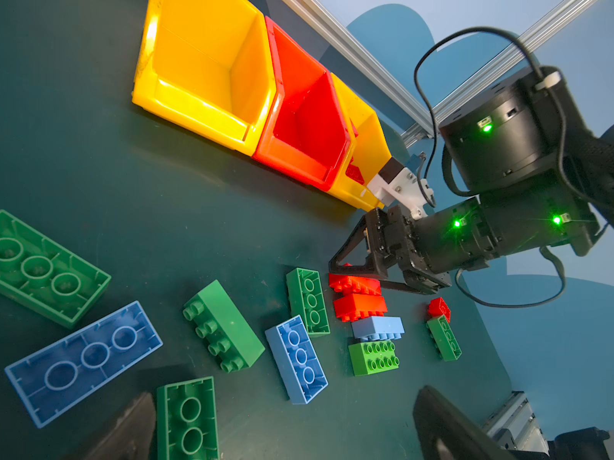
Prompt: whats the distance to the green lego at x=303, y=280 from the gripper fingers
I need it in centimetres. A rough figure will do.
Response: 18

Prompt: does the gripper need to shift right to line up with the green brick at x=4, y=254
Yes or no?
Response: no

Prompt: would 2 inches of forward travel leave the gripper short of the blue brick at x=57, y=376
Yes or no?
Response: no

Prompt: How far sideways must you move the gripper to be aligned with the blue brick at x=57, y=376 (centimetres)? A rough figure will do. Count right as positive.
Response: -11

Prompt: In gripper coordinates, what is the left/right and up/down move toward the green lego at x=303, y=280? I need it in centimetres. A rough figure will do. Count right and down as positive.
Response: 3, 6

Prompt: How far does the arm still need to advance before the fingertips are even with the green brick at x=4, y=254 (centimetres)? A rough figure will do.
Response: 6

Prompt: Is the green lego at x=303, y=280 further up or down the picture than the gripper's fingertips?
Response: up

